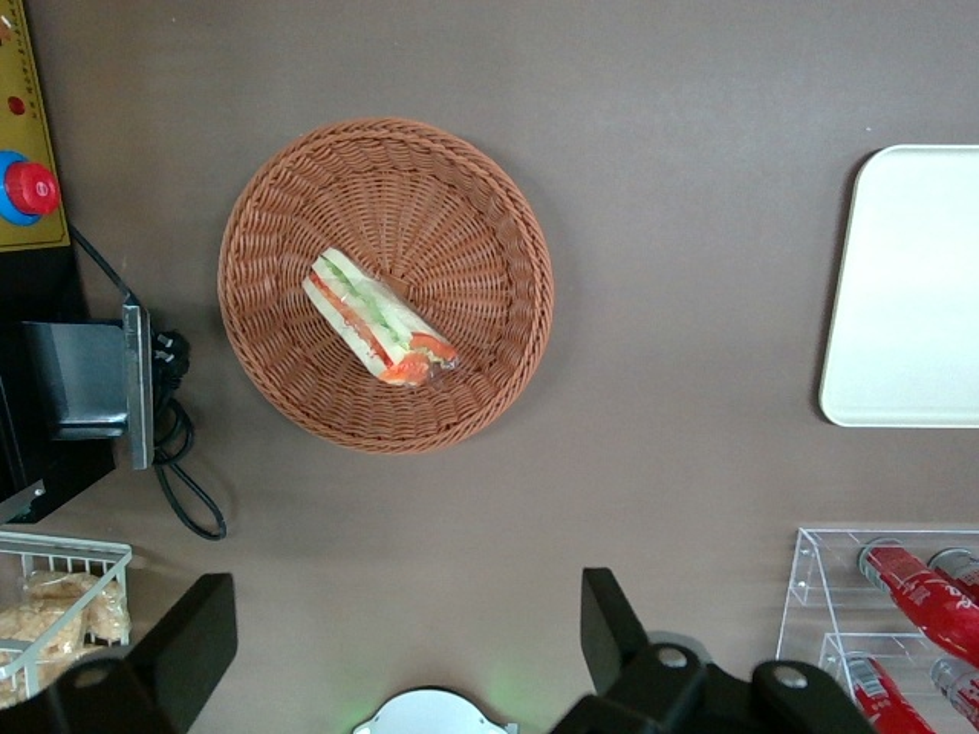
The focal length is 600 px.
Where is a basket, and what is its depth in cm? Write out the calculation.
Position in the image: (444, 201)
Opposite edges: (217, 286), (552, 286)
Span in pixels = 552 - 217 = 335 px
Physical span ≈ 29.2 cm
Distance = focal length × physical span / span in pixels = 600 × 29.2 / 335 = 52.3 cm
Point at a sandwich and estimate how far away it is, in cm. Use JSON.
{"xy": [375, 320], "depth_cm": 47.4}
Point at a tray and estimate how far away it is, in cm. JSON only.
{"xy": [910, 283], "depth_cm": 55.9}
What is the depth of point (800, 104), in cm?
51.9
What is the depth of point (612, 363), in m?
0.588
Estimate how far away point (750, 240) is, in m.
0.552
